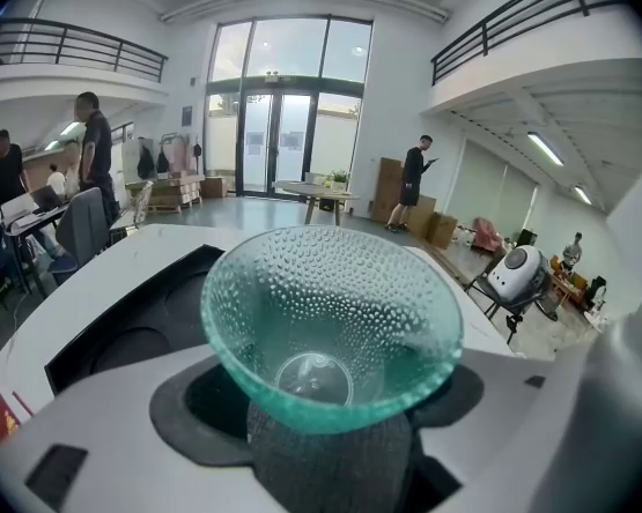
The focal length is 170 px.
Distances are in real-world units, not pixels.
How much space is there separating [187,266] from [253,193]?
13.063ft

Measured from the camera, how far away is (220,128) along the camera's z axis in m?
2.972

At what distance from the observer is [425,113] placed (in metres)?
2.633

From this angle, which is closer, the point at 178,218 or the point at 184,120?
the point at 178,218

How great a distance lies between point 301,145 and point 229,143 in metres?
1.581

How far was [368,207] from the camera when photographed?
3498 mm

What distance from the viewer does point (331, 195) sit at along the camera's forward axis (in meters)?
1.104

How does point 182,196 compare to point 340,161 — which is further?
point 340,161

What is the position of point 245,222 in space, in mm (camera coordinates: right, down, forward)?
(-1086, -495, 2380)

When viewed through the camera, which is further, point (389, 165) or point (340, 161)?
point (340, 161)

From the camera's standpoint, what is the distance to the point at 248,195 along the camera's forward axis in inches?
143.72

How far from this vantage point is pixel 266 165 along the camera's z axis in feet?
11.197

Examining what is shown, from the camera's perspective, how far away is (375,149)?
3021 millimetres

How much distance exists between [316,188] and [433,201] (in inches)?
132.20

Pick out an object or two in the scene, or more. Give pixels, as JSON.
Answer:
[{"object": "cup", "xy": [332, 318]}]

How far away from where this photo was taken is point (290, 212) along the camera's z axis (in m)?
3.030

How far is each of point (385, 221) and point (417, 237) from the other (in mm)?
715

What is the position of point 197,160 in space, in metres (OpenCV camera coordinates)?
(-2.643, -2.077, 2.979)
